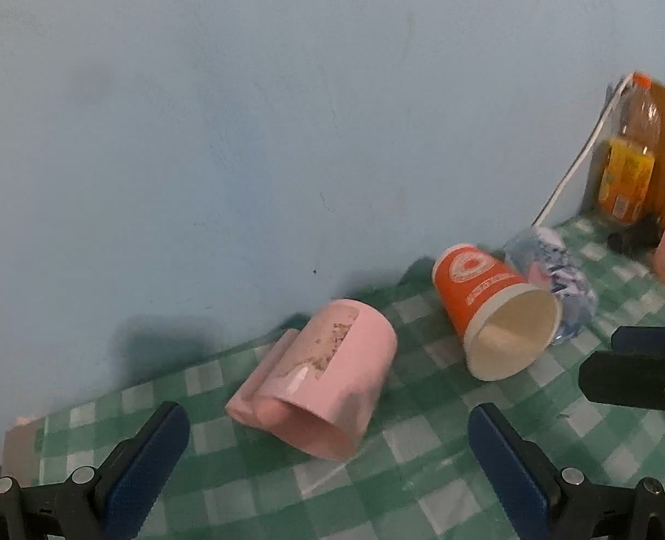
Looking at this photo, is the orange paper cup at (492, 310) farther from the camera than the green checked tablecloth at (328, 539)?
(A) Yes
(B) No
A
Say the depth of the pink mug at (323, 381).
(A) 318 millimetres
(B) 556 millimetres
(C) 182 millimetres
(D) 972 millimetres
C
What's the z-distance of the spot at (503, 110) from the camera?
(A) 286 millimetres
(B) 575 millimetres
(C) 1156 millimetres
A
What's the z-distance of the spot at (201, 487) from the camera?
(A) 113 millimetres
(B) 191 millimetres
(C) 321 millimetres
B
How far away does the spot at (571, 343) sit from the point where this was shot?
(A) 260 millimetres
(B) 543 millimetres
A
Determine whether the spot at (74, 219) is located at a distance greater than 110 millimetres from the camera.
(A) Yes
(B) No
A
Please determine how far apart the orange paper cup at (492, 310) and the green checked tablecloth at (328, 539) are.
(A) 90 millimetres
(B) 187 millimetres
B
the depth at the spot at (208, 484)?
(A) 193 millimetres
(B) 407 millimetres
A
